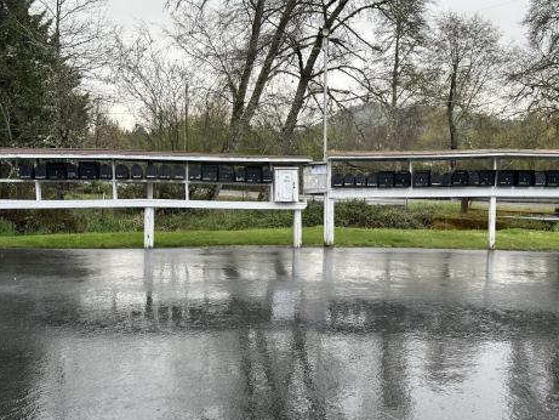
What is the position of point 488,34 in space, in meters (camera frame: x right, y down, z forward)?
(11.82, -9.93, 29.48)

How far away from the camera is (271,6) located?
24161mm

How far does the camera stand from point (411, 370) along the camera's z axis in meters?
4.78

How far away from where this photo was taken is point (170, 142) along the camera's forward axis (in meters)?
25.2

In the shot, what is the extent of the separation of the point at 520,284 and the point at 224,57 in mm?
17699

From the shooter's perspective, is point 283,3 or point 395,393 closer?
point 395,393

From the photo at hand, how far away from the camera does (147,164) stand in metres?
14.0

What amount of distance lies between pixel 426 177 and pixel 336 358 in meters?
10.0

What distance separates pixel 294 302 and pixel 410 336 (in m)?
2.10

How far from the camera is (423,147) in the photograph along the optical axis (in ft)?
144

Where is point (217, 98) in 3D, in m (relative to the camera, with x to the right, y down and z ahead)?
(-3.15, -5.63, 25.83)

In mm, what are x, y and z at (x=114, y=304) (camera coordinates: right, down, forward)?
(-2398, 1366, 7256)

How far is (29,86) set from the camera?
23.1 metres

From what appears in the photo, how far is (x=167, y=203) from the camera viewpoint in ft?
42.8

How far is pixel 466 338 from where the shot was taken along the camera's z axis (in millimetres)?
5885

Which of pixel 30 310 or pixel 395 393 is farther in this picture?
pixel 30 310

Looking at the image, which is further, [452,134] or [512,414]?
[452,134]

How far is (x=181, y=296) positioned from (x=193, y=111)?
1929 centimetres

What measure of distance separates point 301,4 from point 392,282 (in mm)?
17364

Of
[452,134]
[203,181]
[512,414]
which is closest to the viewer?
[512,414]

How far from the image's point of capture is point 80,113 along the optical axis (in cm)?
2332

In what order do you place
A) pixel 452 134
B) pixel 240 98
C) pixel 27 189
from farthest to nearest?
1. pixel 452 134
2. pixel 240 98
3. pixel 27 189

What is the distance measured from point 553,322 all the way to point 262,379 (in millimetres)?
4317
